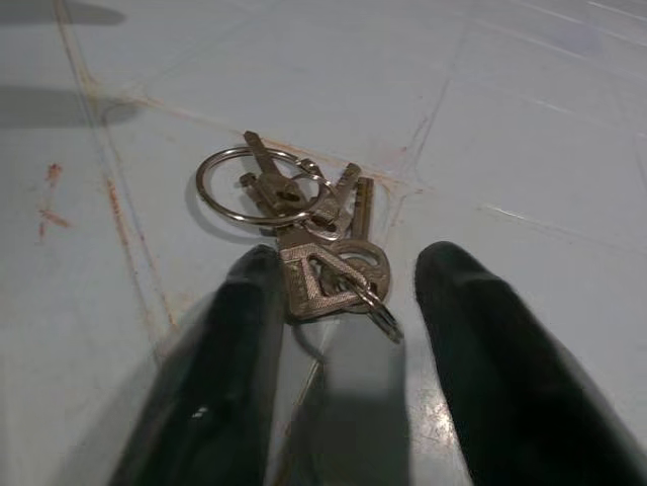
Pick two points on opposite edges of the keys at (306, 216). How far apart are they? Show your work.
Physical span ≈ 8.6 cm
Endpoints: (246, 131), (395, 341)
Span in the image = √((395 - 246)² + (341 - 131)²) = 257 px
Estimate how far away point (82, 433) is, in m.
0.08
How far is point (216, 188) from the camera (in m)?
0.13
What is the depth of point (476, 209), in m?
0.15
